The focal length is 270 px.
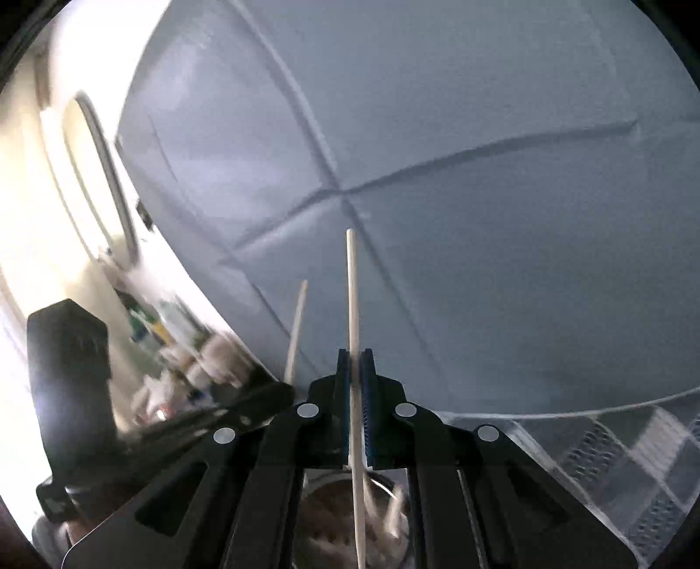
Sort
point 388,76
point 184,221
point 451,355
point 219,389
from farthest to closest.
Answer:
point 219,389 → point 184,221 → point 451,355 → point 388,76

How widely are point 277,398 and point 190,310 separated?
52.5 cm

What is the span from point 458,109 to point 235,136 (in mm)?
183

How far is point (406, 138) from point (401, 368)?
0.243m

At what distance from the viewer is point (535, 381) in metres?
0.217

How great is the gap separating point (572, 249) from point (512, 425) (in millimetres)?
250

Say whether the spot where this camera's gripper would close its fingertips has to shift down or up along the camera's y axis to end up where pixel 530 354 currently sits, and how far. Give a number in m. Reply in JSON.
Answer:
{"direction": "down", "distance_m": 0.020}

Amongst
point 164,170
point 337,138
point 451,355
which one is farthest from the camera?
point 164,170

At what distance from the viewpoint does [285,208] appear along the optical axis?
22.5 cm

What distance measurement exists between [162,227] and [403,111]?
0.436m

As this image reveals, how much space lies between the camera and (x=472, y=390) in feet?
0.892

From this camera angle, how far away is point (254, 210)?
243 millimetres

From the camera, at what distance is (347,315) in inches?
11.12

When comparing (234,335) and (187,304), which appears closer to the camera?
(234,335)

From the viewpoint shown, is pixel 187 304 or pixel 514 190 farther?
pixel 187 304

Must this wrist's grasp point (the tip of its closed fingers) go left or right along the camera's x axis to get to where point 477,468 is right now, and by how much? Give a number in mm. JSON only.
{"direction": "right", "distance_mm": 34}

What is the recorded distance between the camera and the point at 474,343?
0.223 meters

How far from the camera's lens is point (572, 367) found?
182 millimetres

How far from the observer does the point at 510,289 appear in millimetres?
173

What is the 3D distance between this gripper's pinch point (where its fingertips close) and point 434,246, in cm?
10.5

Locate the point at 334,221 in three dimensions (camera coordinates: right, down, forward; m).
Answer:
(-0.012, -0.055, 0.209)

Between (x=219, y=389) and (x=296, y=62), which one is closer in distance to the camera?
(x=296, y=62)

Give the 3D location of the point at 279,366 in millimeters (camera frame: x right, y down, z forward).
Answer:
(-131, 142, 489)

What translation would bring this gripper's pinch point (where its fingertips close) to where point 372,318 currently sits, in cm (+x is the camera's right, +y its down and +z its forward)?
(2.2, -1.0, 13.7)

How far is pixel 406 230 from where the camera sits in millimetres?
185

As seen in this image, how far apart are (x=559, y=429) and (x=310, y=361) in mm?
370

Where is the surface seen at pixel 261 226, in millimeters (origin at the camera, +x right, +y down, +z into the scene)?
(-86, -64, 254)
